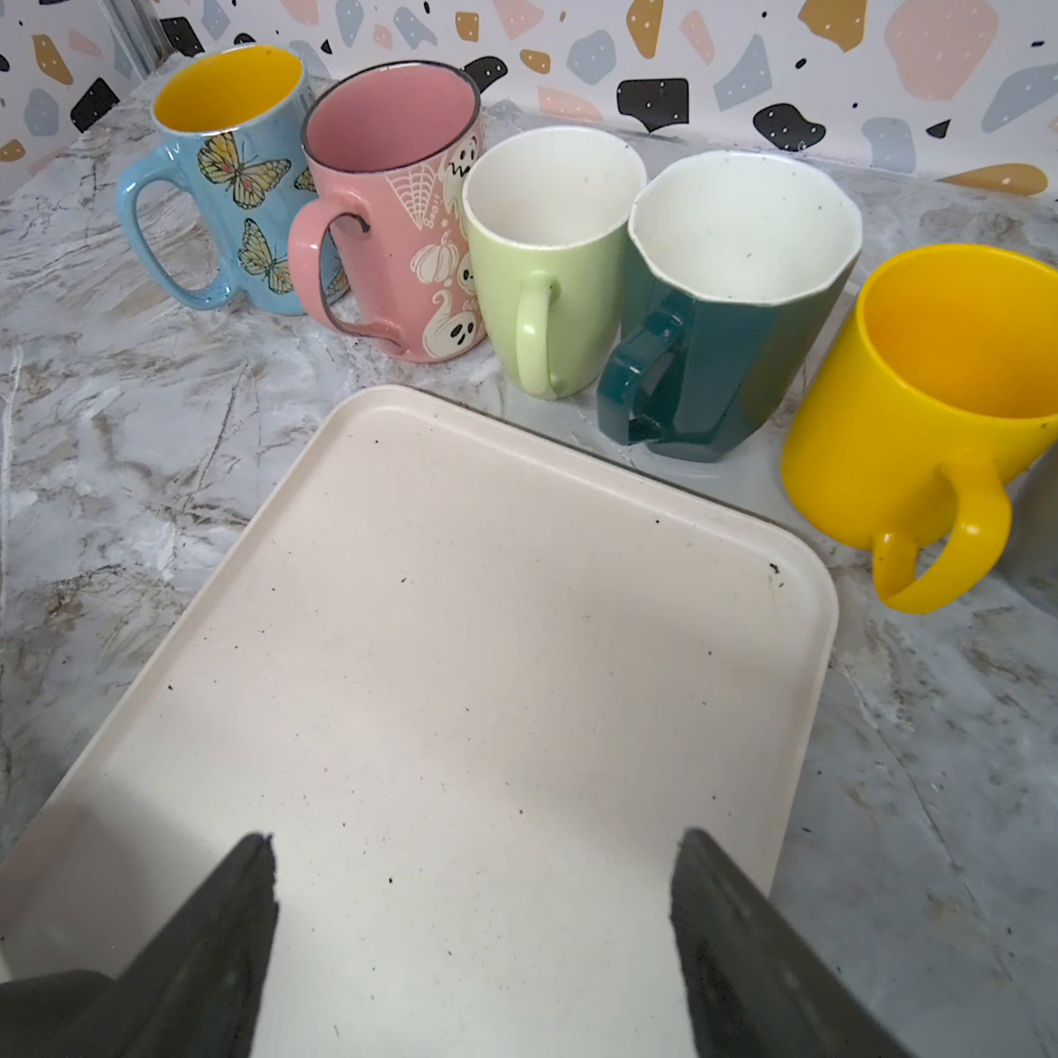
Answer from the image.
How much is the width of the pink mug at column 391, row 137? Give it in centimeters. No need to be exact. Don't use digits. eight centimetres
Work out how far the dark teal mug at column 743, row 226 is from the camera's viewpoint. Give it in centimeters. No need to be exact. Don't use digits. twenty-six centimetres
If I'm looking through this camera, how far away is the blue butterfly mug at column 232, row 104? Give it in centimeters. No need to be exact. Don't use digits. thirty-five centimetres
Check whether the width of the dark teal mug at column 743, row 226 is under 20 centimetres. yes
